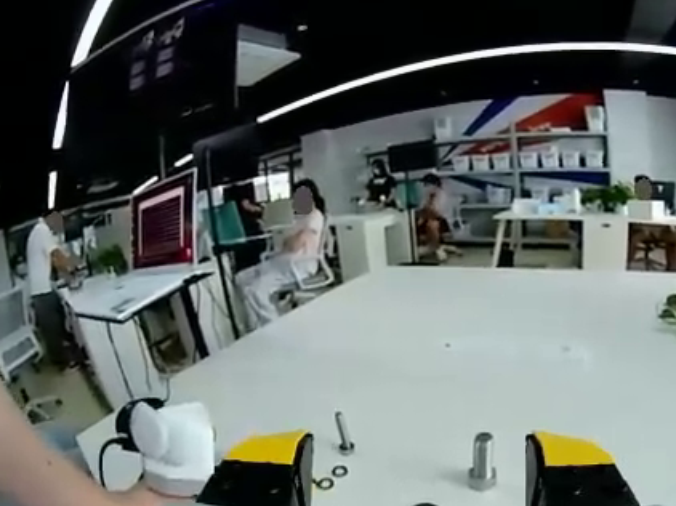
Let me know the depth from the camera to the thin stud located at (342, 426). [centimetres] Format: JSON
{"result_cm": 33.8}

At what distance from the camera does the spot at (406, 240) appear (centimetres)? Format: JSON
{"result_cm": 431.4}

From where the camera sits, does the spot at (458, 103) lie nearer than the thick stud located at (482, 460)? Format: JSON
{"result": false}

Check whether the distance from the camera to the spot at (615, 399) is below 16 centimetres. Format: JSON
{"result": false}

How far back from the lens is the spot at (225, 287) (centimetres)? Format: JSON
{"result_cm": 217.9}

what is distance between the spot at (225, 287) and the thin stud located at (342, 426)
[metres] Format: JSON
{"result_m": 1.993}

